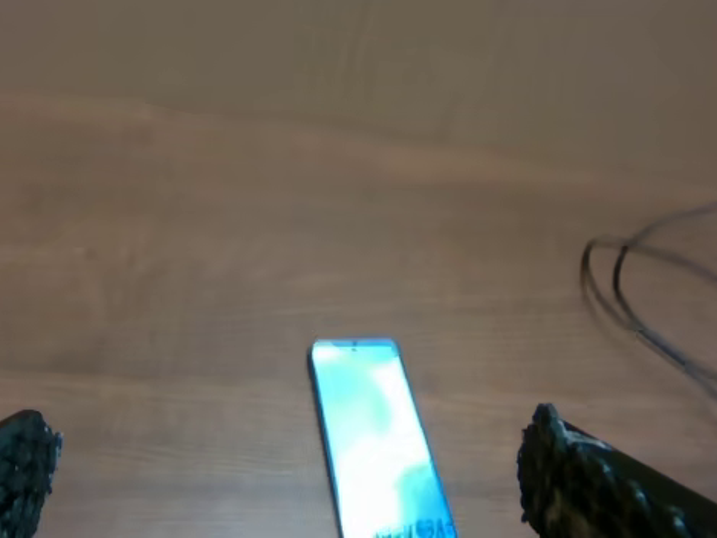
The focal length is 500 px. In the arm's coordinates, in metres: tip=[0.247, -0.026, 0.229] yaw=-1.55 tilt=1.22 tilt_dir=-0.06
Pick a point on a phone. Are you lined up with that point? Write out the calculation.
Phone: pixel (387, 486)
Spot straight below the gripper: below the image
Gap right in the image ≈ 0.112 m
Gap up in the image ≈ 0.077 m
Image right, in the arm's axes = (cos(yaw), sin(yaw)) = (cos(-1.55), sin(-1.55)) = (0.021, -1.000)
Image up, in the arm's axes = (-sin(yaw), cos(yaw)) = (1.000, 0.021)
Move = gap right × image right + gap up × image up = 0.112 × (0.021, -1.000) + 0.077 × (1.000, 0.021) = (0.079, -0.110) m
Goal = tip + move = (0.247, -0.026) + (0.079, -0.110) = (0.326, -0.136) m
Distance to move = √(0.079² + (-0.110)²) = 0.135 m
Lined up (within 0.02 m)? 0.135 ≥ 0.02, so no
